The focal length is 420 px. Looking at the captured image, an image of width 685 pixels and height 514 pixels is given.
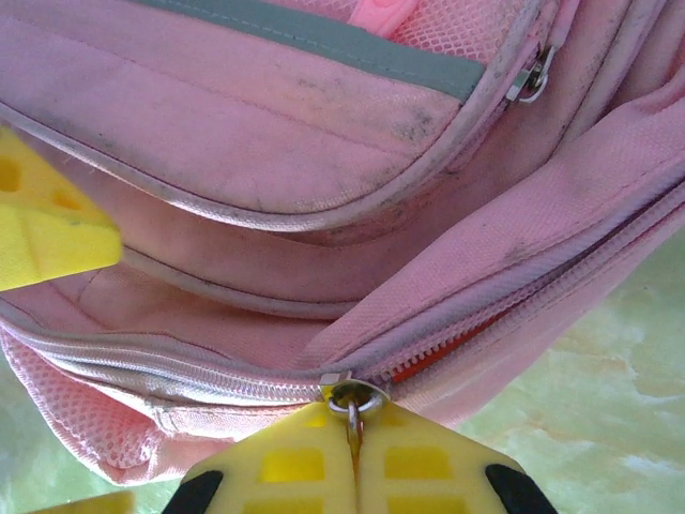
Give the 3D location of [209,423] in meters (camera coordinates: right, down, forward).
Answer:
(-0.036, 0.043, 0.108)

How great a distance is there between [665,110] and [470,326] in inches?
2.43

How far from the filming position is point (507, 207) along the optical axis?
88 millimetres

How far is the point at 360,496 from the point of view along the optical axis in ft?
0.19

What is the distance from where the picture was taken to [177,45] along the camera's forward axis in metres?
0.12

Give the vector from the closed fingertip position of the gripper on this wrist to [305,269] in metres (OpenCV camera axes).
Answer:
(-0.013, -0.033, 0.026)

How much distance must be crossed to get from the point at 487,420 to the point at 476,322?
4.23 inches

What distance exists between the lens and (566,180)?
8.7 cm

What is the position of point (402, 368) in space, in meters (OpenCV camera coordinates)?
(0.012, 0.023, 0.086)

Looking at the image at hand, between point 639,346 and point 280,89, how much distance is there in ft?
0.50

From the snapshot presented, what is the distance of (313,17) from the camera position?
104 mm

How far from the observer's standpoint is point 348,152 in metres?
0.10

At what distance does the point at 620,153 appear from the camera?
0.09 metres

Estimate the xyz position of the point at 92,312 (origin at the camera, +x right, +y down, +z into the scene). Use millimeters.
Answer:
(-81, 17, 132)

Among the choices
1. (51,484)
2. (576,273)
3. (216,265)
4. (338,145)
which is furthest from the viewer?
(51,484)

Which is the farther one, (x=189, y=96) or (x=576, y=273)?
(x=189, y=96)

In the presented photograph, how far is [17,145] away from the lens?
0.327 feet

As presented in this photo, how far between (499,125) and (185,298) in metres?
0.10

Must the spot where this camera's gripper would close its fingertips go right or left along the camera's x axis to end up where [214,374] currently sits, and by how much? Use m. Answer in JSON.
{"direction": "left", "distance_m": 0.032}

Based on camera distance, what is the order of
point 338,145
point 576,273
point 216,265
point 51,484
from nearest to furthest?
point 576,273, point 338,145, point 216,265, point 51,484

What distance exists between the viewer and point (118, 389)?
0.361 ft

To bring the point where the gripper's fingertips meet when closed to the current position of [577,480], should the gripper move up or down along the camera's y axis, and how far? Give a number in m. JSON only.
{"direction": "down", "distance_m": 0.048}

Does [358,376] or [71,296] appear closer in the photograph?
[358,376]

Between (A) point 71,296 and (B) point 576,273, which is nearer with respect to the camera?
(B) point 576,273

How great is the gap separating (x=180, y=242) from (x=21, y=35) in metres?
0.09

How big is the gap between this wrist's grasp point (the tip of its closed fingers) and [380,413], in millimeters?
13

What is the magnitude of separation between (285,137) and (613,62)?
0.271 ft
